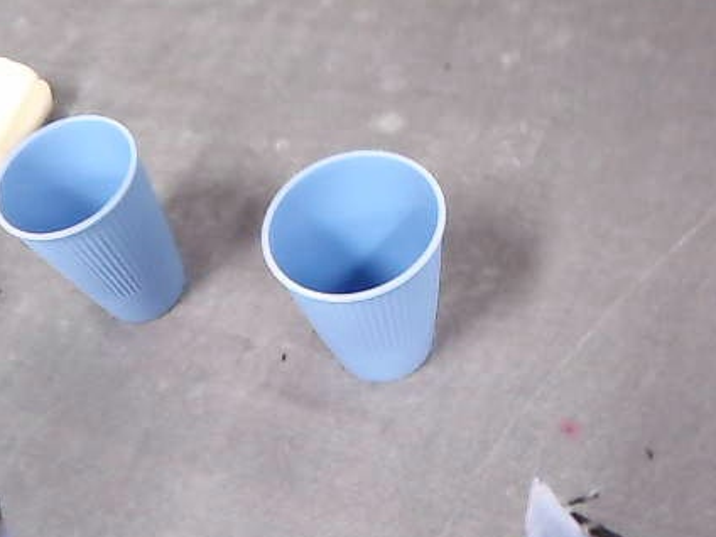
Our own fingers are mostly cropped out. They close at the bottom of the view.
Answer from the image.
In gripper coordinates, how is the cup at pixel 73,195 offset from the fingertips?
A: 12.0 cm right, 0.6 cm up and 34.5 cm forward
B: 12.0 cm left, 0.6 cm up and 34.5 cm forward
B
